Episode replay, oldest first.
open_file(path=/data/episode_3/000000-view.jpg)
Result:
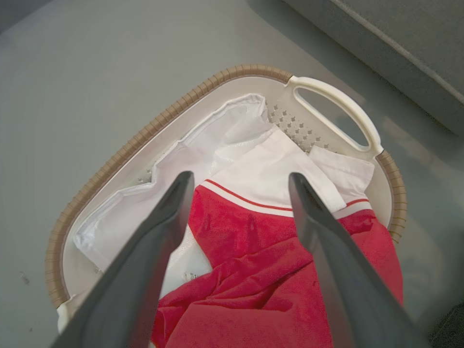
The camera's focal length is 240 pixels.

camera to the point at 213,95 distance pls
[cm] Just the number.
24.4
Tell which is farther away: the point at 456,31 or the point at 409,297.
point at 409,297
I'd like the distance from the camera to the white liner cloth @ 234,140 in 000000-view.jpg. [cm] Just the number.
31.3
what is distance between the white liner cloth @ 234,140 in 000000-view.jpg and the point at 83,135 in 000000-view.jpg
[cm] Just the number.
24.7
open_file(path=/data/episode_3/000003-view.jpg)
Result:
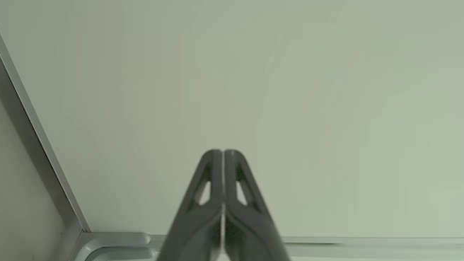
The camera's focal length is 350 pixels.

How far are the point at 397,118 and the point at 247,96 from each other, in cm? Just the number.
27.3
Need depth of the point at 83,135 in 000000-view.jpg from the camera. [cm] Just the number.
36.9
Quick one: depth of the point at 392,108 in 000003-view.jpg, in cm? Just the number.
62.0
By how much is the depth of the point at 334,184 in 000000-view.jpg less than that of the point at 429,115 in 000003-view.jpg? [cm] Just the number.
36.7
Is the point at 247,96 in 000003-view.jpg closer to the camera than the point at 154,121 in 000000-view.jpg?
No
